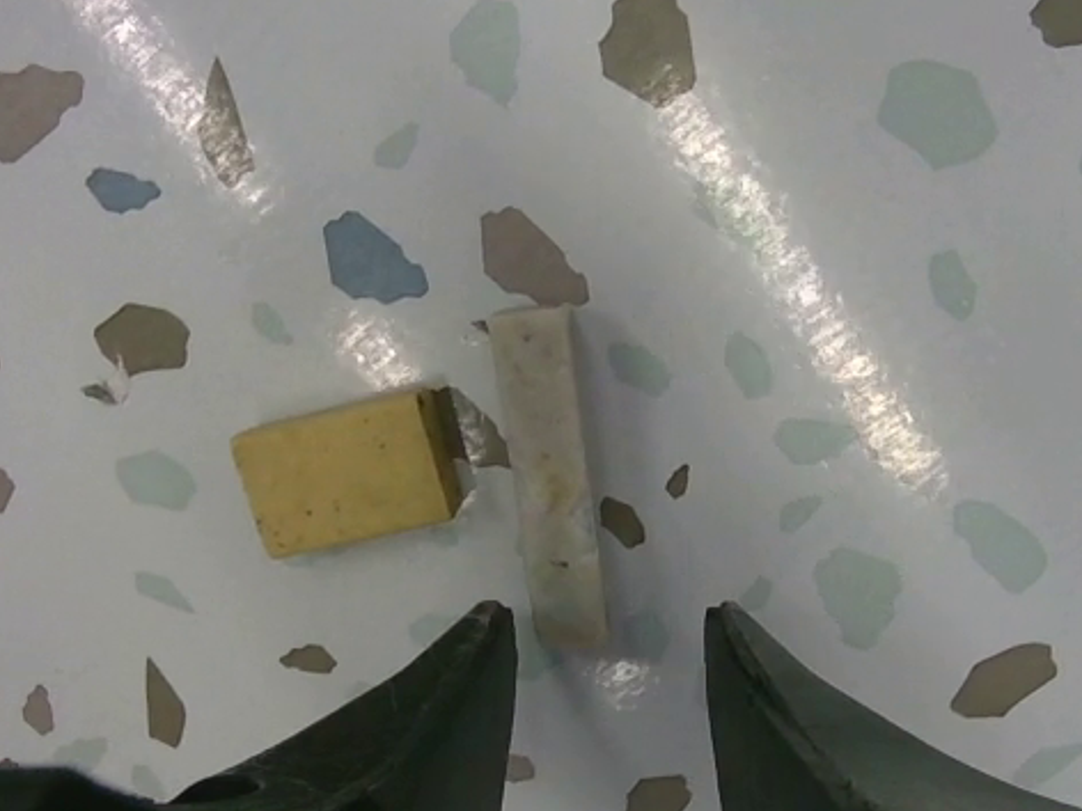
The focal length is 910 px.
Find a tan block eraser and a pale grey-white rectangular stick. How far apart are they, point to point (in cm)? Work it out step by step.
Tan block eraser: at (349, 473), depth ≈ 14.6 cm
Pale grey-white rectangular stick: at (532, 340), depth ≈ 13.3 cm
Gap across the image ≈ 3.6 cm
Depth gap = 14.6 - 13.3 = 1.3 cm
Total distance = √(gap across the image² + depth gap²) = √(3.6² + 1.3²) = 3.8 cm
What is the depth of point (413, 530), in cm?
16.2
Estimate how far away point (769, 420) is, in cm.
15.6
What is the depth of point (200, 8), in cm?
13.9
